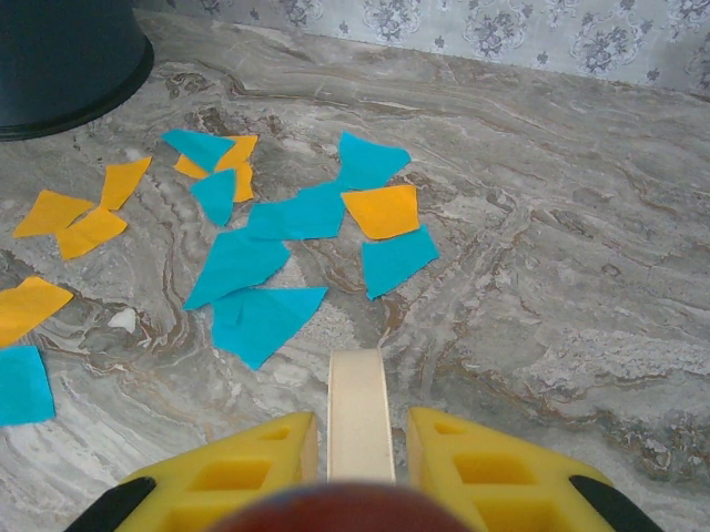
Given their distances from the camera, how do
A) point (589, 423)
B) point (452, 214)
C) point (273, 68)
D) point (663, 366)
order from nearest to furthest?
point (589, 423)
point (663, 366)
point (452, 214)
point (273, 68)

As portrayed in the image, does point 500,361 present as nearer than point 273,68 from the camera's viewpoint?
Yes

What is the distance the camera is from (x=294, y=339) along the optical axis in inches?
12.22

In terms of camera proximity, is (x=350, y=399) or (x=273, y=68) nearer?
(x=350, y=399)

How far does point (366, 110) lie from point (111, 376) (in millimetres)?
337

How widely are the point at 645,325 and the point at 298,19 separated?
492 millimetres

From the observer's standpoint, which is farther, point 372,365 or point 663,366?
point 663,366

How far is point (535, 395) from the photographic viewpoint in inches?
11.31

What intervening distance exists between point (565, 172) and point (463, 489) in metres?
0.404

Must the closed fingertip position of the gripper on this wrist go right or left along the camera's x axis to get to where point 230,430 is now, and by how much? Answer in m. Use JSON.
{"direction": "left", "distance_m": 0.082}

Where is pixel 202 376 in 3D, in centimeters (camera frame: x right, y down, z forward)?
(-10.5, 7.5, 29.5)

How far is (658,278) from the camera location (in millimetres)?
337

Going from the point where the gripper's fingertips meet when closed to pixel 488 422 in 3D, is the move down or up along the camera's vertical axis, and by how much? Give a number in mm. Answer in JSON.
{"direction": "down", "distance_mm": 65}

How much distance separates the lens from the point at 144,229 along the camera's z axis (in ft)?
1.199

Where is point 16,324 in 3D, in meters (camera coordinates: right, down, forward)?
(-0.251, 0.043, 0.317)

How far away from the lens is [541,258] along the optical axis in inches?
13.67

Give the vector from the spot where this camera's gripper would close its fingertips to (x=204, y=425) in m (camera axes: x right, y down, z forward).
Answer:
(-0.099, 0.067, 0.184)

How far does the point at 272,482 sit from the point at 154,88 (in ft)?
1.700

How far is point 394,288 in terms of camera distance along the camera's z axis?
333 mm

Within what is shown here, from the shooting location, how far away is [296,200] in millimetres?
382

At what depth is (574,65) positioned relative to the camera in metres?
0.478

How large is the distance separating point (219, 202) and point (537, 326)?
0.920 ft

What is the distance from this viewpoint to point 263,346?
1.005 feet

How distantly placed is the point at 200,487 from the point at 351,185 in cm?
34.6

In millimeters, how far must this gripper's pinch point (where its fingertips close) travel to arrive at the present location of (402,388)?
204

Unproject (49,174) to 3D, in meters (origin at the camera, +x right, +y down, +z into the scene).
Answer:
(-0.288, -0.086, 0.403)

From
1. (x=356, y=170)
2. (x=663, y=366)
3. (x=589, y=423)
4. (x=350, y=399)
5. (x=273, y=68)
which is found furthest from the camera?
(x=273, y=68)
